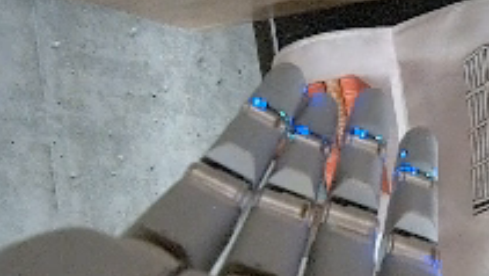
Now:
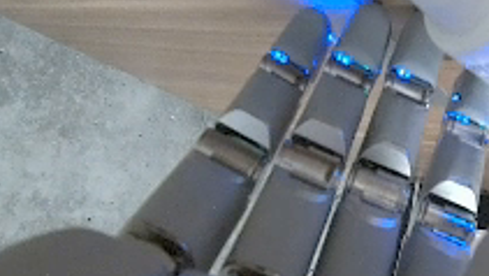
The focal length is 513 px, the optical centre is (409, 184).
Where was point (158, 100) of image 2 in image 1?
out of view
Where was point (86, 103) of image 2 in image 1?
out of view
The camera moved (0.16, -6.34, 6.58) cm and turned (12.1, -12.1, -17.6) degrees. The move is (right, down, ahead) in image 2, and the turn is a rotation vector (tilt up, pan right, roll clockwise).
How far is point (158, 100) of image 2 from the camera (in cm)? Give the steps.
In image 1: out of view, so can't triangulate
Depth: about 37.2 cm
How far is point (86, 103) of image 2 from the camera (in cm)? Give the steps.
In image 1: out of view, so can't triangulate
Depth: about 32.7 cm
